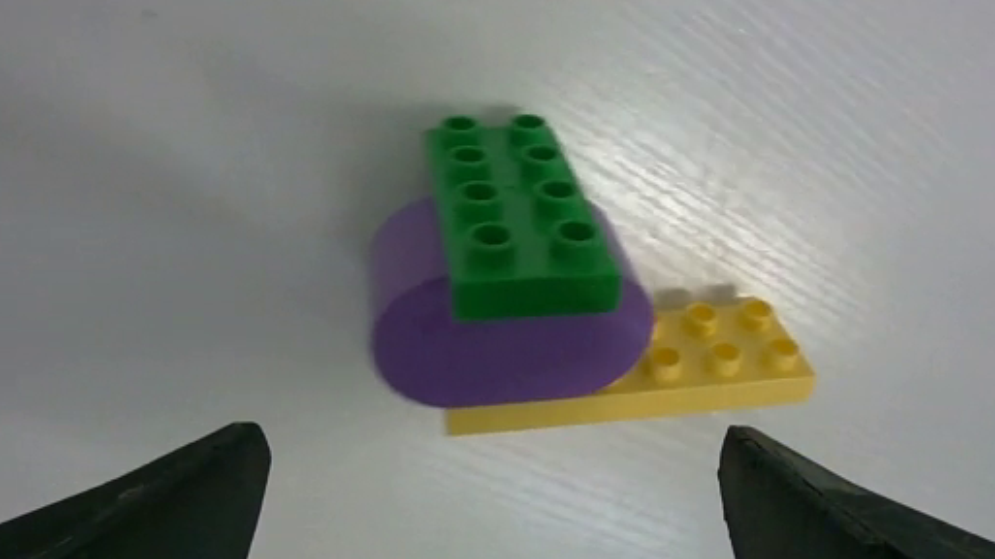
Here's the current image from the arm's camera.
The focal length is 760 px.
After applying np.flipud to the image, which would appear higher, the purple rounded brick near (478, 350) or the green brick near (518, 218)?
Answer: the purple rounded brick
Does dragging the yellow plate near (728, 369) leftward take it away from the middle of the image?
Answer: no
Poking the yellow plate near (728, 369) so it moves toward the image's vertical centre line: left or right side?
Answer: right
